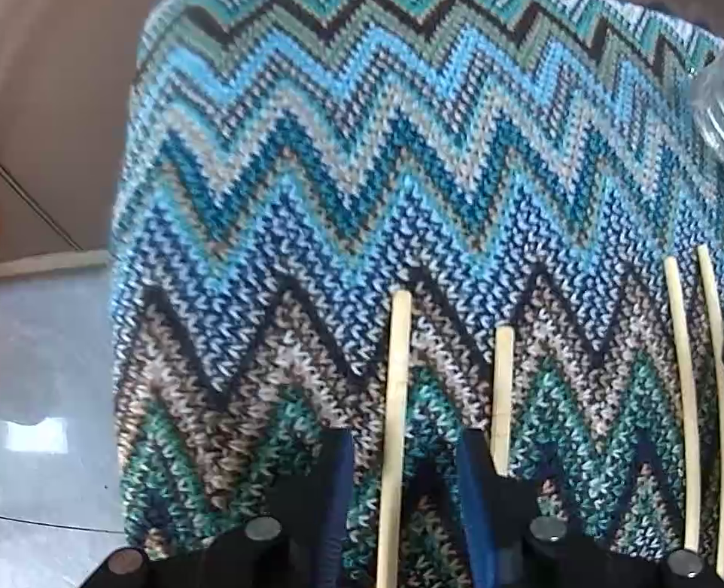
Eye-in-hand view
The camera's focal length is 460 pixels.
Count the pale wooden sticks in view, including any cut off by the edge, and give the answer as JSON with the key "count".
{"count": 4}
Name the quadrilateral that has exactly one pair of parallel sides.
A trapezoid (or trapezium)
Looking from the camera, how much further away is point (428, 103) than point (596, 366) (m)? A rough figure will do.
~0.03 meters
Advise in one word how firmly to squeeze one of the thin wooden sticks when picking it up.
Gently
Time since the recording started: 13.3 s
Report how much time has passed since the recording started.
13.3 seconds
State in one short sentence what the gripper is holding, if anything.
The gripper's jaws are open and it isn't holding anything.
